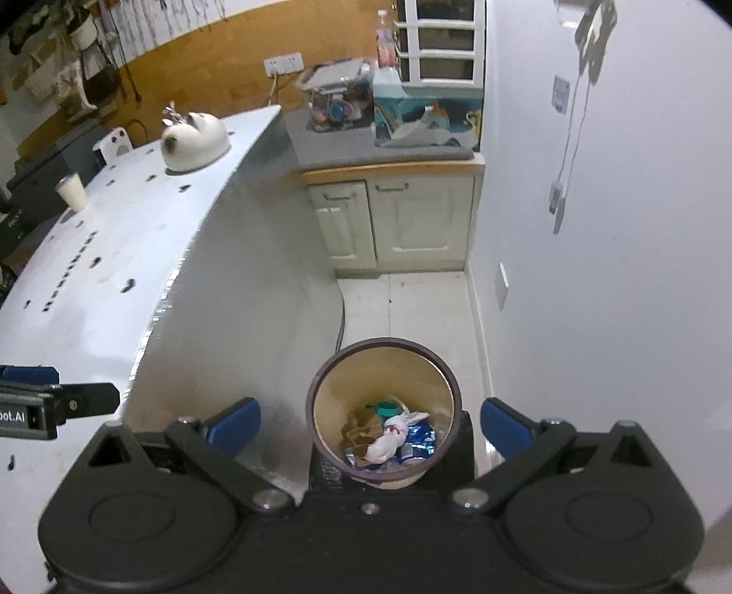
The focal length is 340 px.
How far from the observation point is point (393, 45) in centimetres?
86.0

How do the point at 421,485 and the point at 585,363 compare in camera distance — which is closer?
the point at 585,363

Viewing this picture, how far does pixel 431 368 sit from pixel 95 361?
533 millimetres

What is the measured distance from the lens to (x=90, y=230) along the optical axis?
562mm

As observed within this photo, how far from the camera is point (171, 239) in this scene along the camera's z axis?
462 millimetres

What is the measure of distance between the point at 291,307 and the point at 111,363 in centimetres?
50.3

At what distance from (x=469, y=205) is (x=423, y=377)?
718mm

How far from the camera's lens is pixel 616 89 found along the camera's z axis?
0.830 ft

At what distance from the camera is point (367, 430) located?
707mm

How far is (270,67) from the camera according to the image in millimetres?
1156

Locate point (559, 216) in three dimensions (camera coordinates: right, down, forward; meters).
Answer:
(0.309, -0.167, 0.489)

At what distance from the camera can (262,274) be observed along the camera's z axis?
2.206 ft

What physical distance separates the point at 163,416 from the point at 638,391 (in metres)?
0.569

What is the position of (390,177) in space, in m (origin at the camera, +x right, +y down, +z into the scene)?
(0.053, -0.440, 1.014)

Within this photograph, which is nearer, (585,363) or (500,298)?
(585,363)

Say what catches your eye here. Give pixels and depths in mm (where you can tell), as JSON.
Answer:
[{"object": "pale cup", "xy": [72, 192]}, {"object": "white cat-shaped pot", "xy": [195, 142], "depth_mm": 565}, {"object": "white wall", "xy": [618, 274], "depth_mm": 336}, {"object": "white counter", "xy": [105, 274], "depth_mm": 441}, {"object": "trash bin", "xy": [336, 379], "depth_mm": 620}]

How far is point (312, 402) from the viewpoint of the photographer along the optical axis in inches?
21.43

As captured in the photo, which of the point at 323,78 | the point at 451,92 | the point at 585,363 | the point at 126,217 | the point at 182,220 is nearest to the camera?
the point at 585,363
